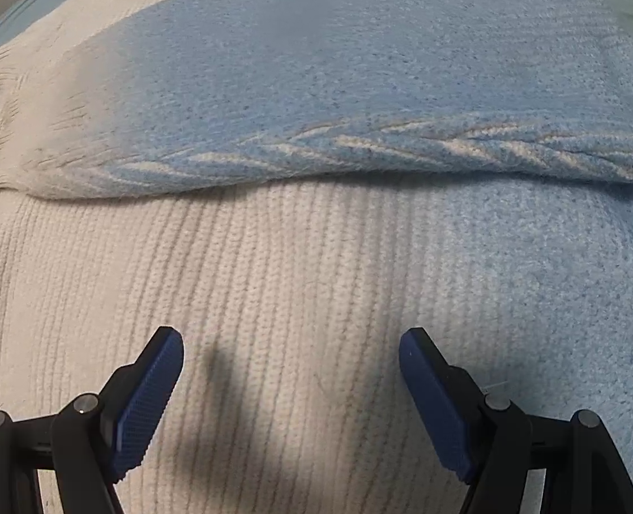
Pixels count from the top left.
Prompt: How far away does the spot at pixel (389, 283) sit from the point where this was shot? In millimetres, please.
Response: 185 mm

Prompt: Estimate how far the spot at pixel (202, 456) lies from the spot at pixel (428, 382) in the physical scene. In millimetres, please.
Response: 145 mm

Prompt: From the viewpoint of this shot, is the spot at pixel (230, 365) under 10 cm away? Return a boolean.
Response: false

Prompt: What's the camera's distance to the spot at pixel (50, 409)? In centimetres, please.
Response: 18.6 cm

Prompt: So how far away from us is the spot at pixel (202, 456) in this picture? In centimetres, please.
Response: 16.9 cm

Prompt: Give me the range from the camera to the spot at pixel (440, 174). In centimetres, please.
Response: 19.6 cm

